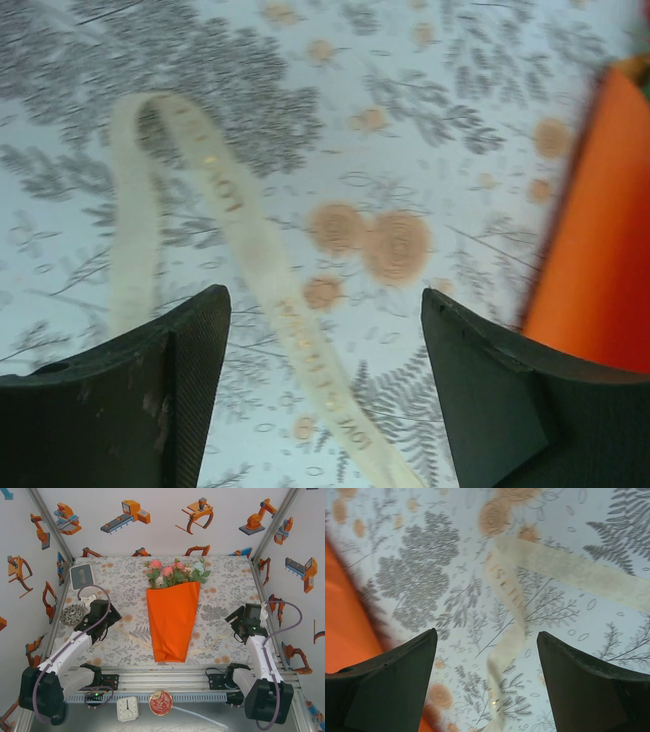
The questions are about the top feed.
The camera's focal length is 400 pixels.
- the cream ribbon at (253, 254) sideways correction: left 3.8 centimetres
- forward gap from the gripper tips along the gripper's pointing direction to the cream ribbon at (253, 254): 5.4 centimetres
